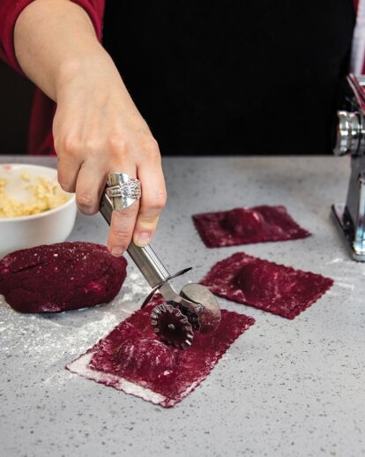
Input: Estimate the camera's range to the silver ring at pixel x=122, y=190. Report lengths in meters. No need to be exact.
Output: Close to 0.70 m.
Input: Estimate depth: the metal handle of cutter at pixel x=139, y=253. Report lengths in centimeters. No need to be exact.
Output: The camera is 73 cm from the metal handle of cutter at pixel x=139, y=253.
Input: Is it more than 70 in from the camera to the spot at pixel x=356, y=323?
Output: No
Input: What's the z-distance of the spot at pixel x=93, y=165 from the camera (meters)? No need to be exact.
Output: It's 0.70 m away.
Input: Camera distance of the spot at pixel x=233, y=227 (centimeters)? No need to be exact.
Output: Approximately 92 cm.
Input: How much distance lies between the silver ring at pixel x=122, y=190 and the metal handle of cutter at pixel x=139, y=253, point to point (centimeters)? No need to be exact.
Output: It comes to 6 cm.
